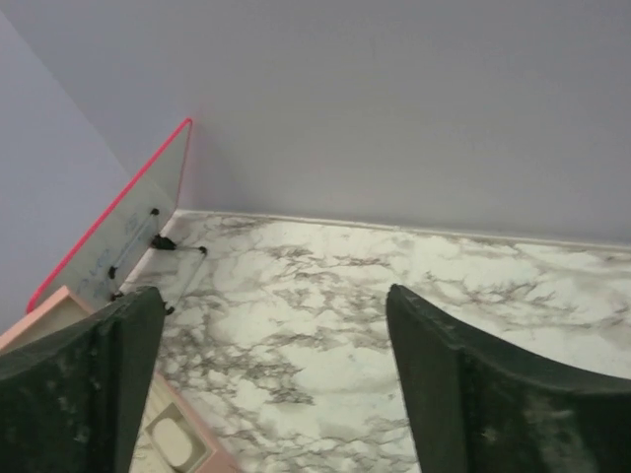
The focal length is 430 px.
depth check: pixel (294,79) beyond pixel (35,413)? Format: JSON
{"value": true}
How much more remote from the camera is pixel (467,69) than pixel (417,335), in cm? Format: JSON
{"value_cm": 39.7}
Please tell me the depth of pixel (338,209) as seen from the camera. (in cm) Format: JSON
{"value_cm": 79.0}
Compute the norm of the vector from pixel (417,335) to pixel (234,86). (in cm) Format: JSON
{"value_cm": 62.5}
